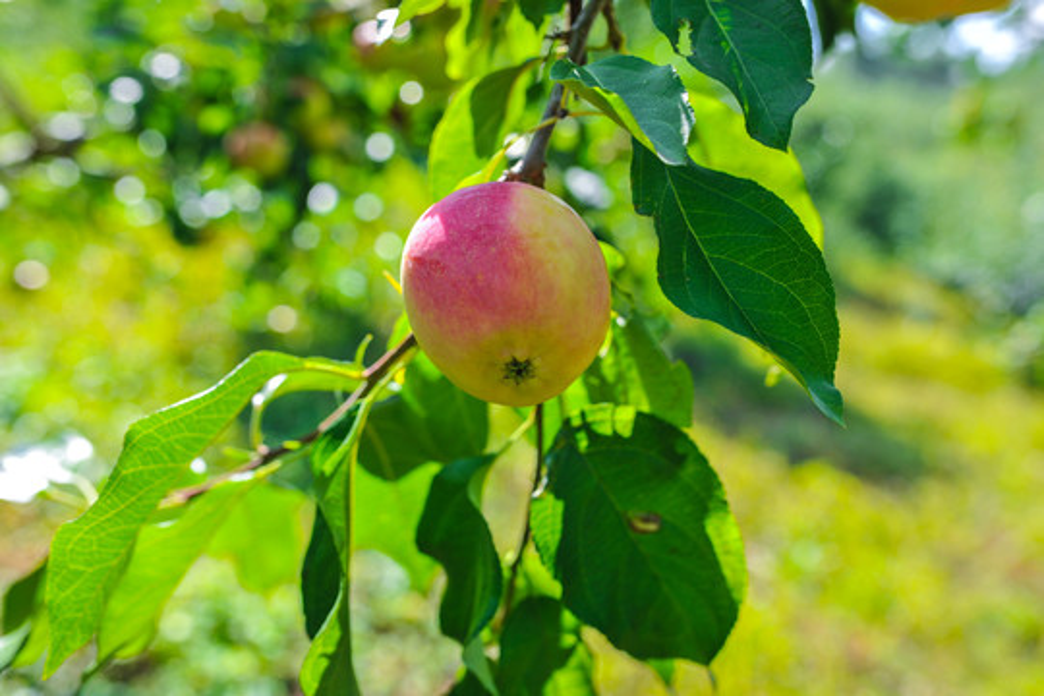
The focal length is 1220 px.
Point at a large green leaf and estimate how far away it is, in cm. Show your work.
Location: (138, 499)
Endpoints: (45, 669), (261, 352)
Span in the image = √((261 − 45)² + (669 − 352)²) = 384 px
Physical span ≈ 10.1 cm
Distance = focal length × physical span ÷ span in the image = 1220 × 10.1 ÷ 384 = 32.1 cm
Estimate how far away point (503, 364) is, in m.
0.300
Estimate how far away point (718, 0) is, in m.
0.305
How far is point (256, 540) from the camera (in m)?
0.455
